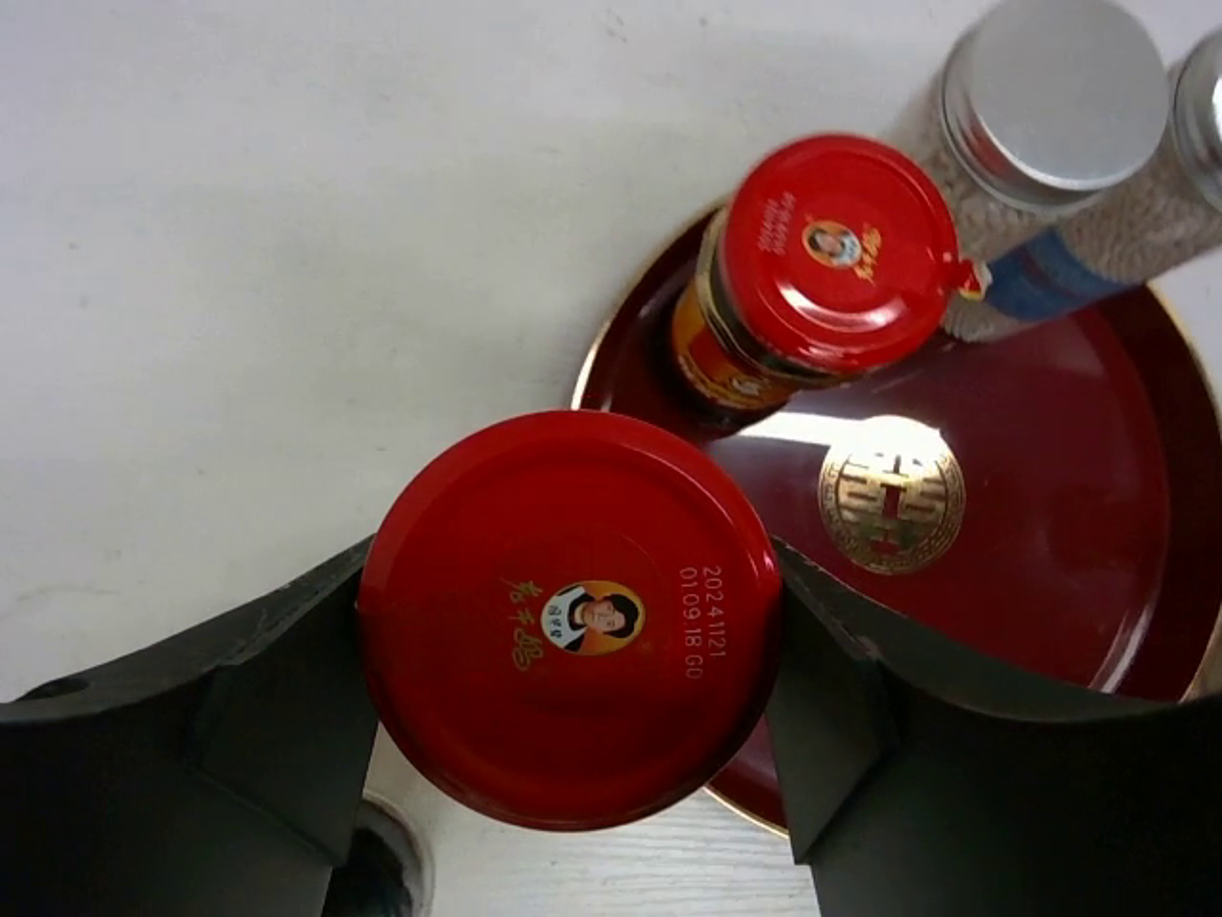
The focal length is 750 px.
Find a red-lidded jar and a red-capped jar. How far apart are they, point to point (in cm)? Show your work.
Red-lidded jar: pixel (569, 583), depth ≈ 11.2 cm
Red-capped jar: pixel (829, 268), depth ≈ 19.8 cm
Offset across the image ≈ 9.7 cm
Depth offset = 19.8 - 11.2 = 8.6 cm
Distance = sqrt(offset across the image^2 + depth offset^2) = sqrt(9.7^2 + 8.6^2) = 13.0 cm
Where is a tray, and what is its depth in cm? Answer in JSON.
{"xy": [1072, 486], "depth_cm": 34.8}
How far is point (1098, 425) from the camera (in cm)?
35.2
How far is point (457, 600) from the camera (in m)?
0.112
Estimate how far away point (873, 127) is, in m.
0.355
